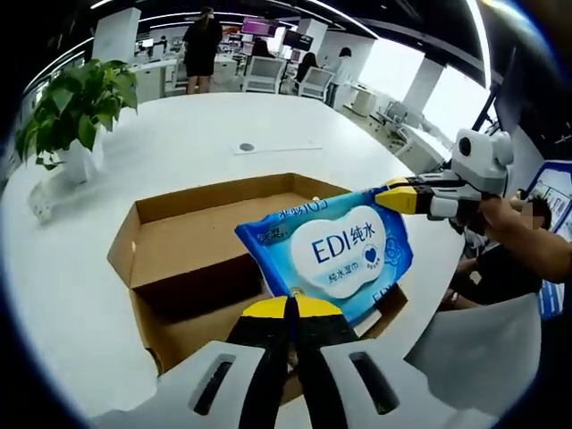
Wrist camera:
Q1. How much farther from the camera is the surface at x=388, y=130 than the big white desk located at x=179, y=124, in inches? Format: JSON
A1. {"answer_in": 134}

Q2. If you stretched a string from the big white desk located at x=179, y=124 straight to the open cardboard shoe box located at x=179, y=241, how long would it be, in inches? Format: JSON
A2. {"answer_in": 20}

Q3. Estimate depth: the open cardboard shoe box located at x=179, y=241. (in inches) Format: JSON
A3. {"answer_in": 8}

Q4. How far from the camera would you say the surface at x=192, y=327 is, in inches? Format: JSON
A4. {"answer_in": 7}

